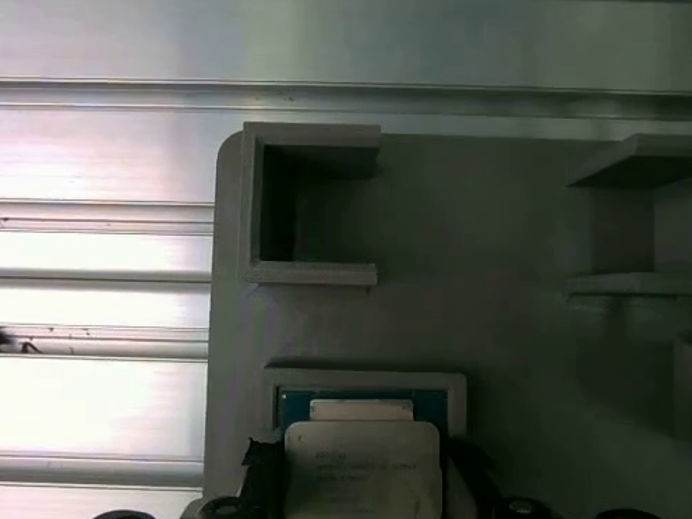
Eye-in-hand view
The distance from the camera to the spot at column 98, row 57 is 17.6 centimeters.
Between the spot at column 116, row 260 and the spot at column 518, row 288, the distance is 12.6 centimeters.
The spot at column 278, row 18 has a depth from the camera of 17.8 centimeters.
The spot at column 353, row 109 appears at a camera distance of 17.9 centimeters.
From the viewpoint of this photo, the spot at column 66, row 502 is 17.0 centimeters away.
